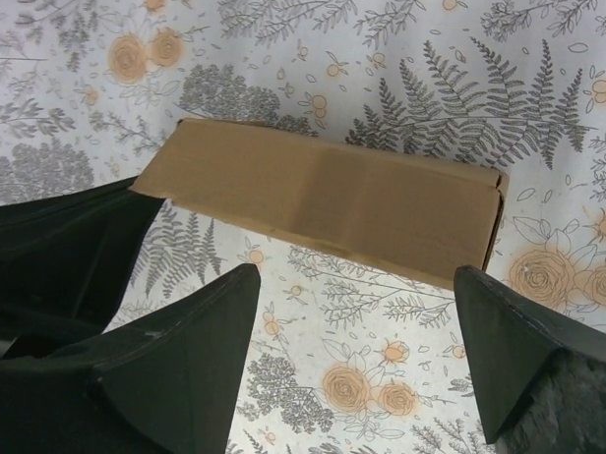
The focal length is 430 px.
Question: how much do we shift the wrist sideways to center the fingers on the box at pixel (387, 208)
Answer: 1.4 cm to the right.

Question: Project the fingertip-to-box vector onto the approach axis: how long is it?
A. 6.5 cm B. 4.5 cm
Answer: B. 4.5 cm

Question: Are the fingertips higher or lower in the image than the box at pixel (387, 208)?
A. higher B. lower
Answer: B. lower

